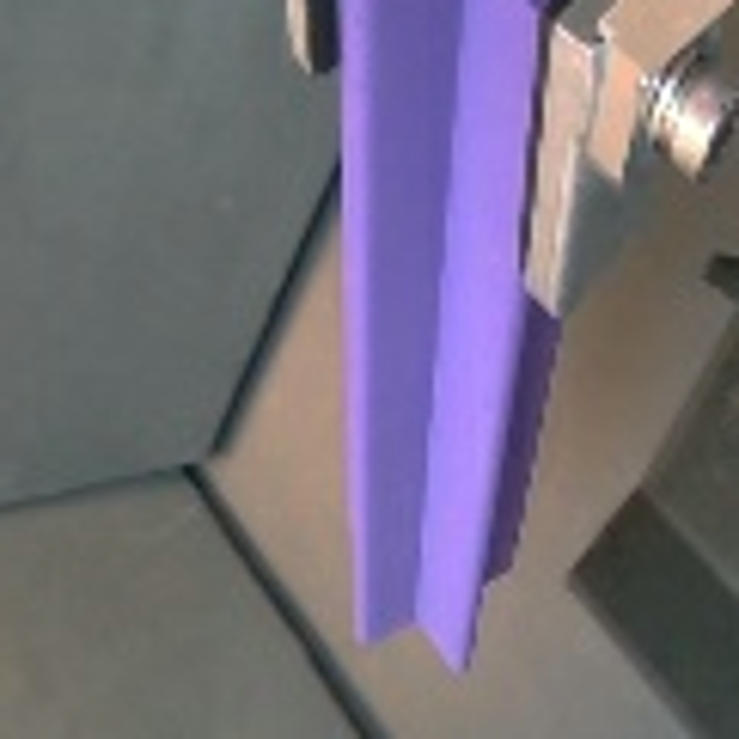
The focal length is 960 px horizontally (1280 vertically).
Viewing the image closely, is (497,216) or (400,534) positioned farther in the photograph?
(400,534)

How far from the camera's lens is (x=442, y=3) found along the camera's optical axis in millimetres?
119

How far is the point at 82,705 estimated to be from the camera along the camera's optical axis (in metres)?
0.437

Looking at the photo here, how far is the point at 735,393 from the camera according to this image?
0.329m

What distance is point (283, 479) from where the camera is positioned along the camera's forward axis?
45.3cm

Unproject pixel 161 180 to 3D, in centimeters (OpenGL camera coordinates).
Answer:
(-9.0, 6.3, -41.9)

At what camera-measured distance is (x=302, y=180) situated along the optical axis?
1.381ft

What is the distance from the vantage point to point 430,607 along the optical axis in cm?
21.3

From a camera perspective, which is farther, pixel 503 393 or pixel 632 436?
pixel 632 436

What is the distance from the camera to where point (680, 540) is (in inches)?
13.40

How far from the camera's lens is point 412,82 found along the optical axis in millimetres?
126

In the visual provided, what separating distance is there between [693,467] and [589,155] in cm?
25.1

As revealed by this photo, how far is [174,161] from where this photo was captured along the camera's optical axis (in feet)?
1.366

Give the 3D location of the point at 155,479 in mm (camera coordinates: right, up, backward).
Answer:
(-106, -41, -482)

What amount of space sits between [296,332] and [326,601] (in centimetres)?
9.4

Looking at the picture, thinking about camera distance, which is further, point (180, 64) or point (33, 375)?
point (33, 375)

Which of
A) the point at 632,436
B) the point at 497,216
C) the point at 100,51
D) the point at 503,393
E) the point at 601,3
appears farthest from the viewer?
the point at 100,51

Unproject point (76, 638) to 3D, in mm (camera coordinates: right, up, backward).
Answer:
(-135, -93, -451)

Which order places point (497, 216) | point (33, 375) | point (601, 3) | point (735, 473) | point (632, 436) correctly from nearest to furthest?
point (601, 3) → point (497, 216) → point (735, 473) → point (632, 436) → point (33, 375)

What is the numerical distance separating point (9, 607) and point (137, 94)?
193 millimetres

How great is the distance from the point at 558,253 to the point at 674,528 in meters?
0.244

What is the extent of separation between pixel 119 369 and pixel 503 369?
32.8cm

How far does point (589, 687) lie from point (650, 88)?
30.2 cm
